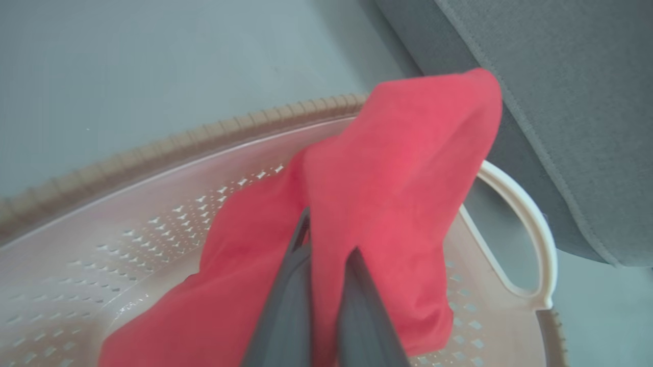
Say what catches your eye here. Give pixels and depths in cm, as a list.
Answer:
- grey seat (561, 102): 23.2 cm

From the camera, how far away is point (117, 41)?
0.866 ft

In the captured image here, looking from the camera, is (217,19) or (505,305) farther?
(217,19)

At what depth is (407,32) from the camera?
32.4cm

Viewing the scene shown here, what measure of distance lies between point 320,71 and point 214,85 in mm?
161

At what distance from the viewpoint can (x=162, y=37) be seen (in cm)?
28.8

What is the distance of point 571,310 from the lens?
0.462 m

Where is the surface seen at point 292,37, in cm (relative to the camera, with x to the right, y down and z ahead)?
(-5.4, -24.3, 38.1)

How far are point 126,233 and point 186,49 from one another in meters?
0.267

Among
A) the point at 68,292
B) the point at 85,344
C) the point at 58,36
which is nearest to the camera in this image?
the point at 68,292

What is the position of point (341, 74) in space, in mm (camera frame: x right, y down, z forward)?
(22, -191, 395)

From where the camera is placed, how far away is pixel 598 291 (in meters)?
0.496

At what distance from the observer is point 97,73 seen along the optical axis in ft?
0.810

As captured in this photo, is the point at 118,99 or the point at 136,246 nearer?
the point at 136,246

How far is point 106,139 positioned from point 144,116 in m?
0.043

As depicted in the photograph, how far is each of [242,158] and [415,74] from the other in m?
0.379

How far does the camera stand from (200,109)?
287 mm

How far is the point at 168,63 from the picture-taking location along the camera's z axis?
0.932ft
